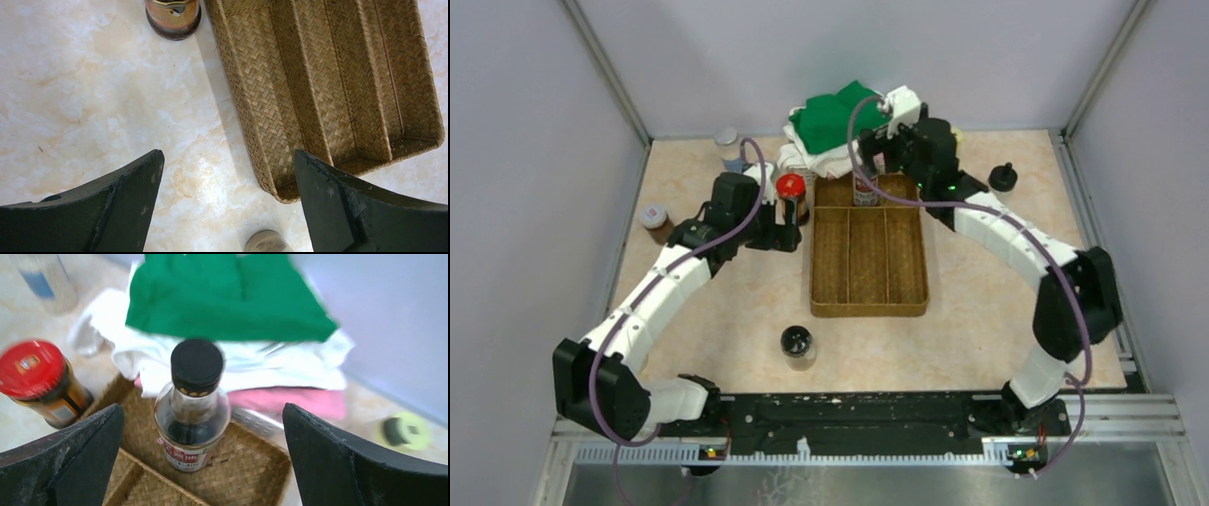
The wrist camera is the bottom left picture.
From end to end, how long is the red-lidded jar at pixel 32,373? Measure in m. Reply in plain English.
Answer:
Maybe 0.112 metres.
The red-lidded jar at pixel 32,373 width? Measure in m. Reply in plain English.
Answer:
0.064 metres wide.
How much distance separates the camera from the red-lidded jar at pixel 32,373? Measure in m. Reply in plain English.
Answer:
Estimated at 0.259 metres.
